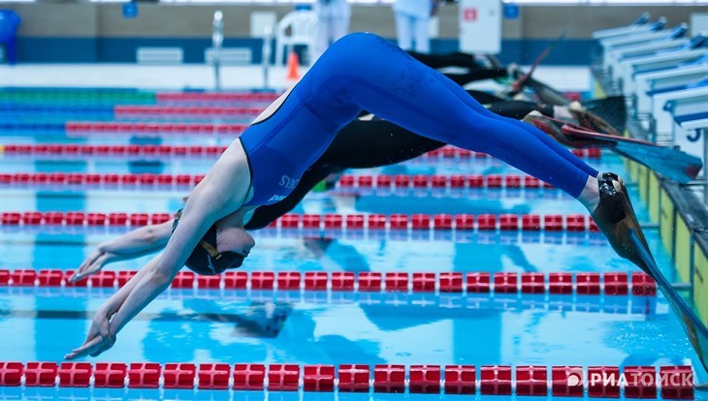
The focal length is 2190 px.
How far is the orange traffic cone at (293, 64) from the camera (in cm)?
2863.6
